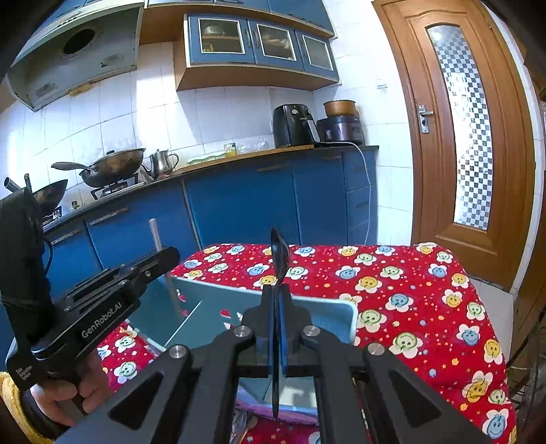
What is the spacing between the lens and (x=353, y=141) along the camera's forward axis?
118.7cm

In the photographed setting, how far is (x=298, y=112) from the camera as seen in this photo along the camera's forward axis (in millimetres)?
1051

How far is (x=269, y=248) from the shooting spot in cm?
45.8

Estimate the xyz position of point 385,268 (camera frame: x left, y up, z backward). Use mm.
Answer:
(-185, -52, -310)

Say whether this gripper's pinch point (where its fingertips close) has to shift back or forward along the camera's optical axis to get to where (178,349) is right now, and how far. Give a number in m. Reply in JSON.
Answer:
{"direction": "back", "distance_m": 0.065}

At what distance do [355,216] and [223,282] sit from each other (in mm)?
1113

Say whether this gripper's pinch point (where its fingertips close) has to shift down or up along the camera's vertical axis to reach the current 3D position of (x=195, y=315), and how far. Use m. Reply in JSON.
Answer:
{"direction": "down", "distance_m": 0.030}

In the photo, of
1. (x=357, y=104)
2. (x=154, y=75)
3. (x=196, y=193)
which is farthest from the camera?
(x=357, y=104)

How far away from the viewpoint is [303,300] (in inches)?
5.04

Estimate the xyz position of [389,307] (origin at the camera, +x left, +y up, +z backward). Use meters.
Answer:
(-0.149, -0.090, -0.230)

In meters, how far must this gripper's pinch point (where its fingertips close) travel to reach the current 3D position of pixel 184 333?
0.088

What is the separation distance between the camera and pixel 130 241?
590mm

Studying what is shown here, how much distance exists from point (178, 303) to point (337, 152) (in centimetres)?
110.1

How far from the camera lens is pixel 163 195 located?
626mm

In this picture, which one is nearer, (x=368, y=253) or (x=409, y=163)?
(x=368, y=253)

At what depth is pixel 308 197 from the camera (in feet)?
3.268

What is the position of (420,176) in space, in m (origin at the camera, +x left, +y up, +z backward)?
(-0.931, 0.383, -1.045)

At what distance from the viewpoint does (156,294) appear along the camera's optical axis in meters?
0.179

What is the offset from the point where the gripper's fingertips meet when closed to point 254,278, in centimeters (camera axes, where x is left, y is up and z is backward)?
(3.5, -3.5, -22.9)

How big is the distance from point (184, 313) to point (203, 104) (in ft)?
4.176

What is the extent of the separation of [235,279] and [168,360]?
309mm

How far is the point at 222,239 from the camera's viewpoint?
0.793 m

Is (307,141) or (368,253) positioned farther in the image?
(307,141)

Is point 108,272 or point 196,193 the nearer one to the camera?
point 108,272

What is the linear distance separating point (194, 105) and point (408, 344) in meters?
1.389

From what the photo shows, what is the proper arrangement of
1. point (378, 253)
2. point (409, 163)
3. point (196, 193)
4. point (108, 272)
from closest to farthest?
point (108, 272)
point (378, 253)
point (196, 193)
point (409, 163)

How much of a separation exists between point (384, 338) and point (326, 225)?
96.7 cm
